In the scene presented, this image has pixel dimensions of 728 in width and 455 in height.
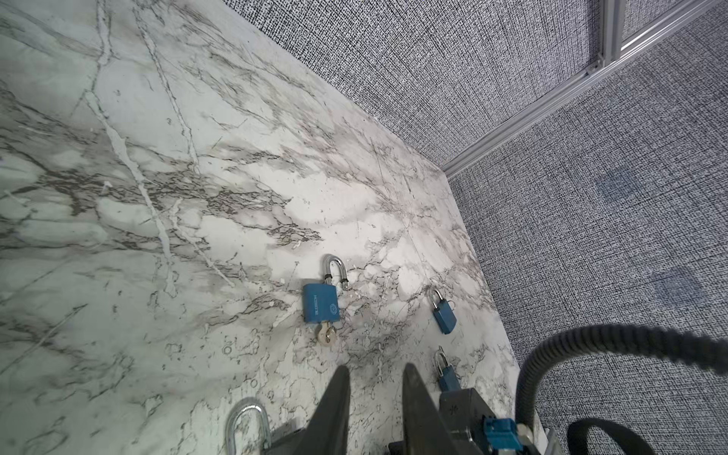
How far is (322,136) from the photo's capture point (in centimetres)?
39.5

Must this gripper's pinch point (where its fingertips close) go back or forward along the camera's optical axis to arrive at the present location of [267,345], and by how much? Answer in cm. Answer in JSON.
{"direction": "forward", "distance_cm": 11.5}

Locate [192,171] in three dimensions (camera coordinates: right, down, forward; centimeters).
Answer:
(-16.0, -5.0, 22.2)

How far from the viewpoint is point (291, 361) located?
0.219m

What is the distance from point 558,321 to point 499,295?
0.475 feet

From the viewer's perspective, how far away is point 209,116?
0.849ft

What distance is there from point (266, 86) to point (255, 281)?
0.259 metres

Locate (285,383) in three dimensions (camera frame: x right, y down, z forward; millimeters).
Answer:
(-73, 115, 207)

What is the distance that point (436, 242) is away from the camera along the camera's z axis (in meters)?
0.552

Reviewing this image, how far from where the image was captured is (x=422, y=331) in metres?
0.380

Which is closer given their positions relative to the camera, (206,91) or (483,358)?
(206,91)

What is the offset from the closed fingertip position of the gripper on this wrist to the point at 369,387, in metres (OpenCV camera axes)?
(-0.005, 0.101, 0.173)

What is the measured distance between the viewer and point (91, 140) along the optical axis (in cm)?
17.8

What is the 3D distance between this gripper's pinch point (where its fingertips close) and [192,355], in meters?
0.147

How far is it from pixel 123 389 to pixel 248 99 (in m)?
0.286

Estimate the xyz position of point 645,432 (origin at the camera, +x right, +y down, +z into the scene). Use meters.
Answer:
(0.556, 0.384, 0.522)

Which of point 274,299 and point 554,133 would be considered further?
point 554,133

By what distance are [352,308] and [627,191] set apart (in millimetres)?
706

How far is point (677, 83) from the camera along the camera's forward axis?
569 millimetres

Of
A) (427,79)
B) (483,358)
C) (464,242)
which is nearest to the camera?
(483,358)

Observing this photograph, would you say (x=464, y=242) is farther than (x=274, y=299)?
Yes

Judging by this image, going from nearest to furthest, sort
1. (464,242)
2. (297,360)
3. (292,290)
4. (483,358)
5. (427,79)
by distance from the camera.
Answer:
1. (297,360)
2. (292,290)
3. (483,358)
4. (427,79)
5. (464,242)

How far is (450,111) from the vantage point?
0.687 meters

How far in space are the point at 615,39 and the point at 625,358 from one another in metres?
0.662

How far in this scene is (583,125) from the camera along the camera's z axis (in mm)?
668

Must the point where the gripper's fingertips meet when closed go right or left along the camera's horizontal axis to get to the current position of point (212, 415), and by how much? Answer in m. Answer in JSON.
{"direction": "left", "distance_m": 0.106}

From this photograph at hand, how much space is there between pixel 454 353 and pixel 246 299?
0.345m
